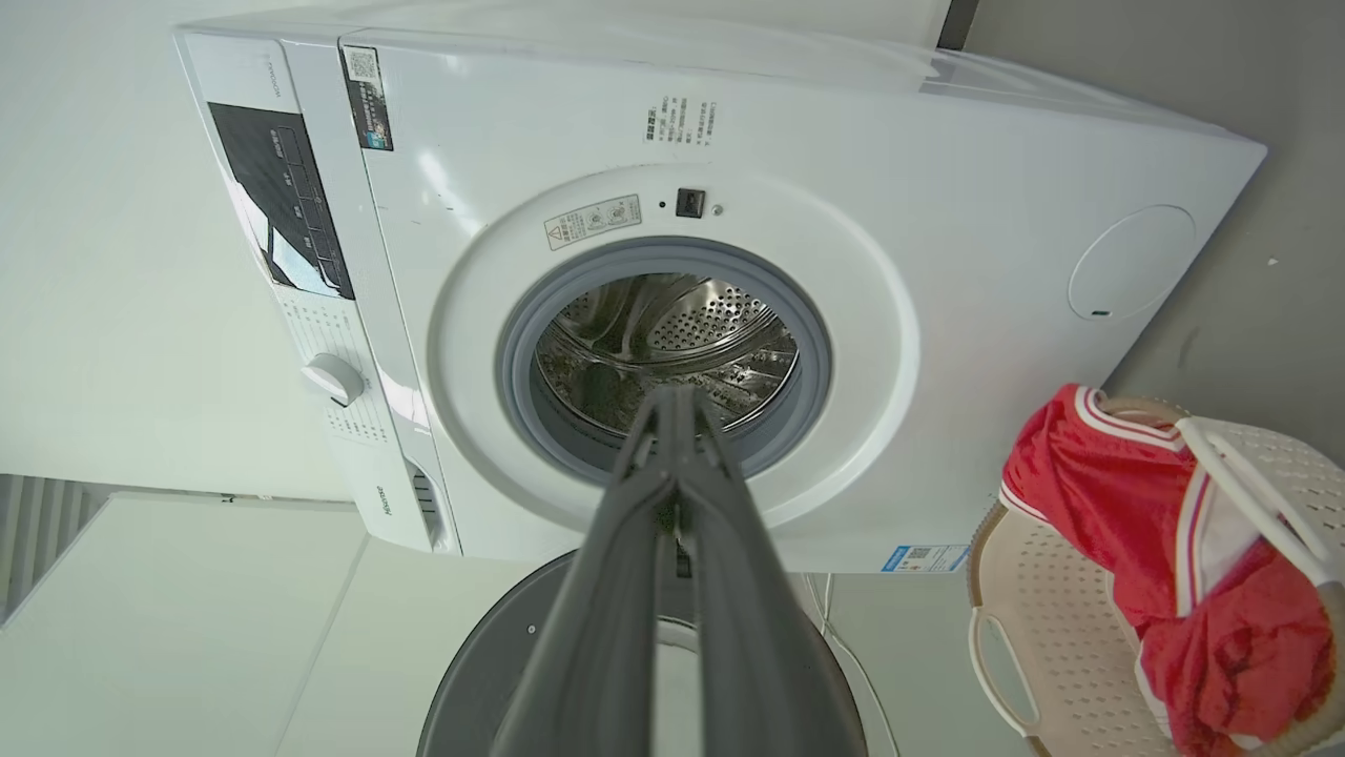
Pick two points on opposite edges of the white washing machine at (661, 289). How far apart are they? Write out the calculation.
Actual size ≈ 82.2 cm
Edges: (264, 274), (1156, 308)
Size in pixels = √((1156 − 264)² + (308 − 274)²) = 893 px
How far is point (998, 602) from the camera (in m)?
0.53
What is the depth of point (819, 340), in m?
0.51
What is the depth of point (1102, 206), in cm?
40.9
